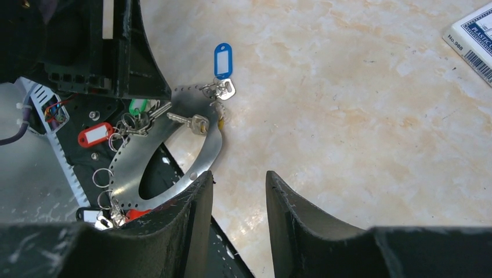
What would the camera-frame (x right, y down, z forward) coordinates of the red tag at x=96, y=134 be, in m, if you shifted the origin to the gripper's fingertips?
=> [-0.186, -0.028, 0.167]
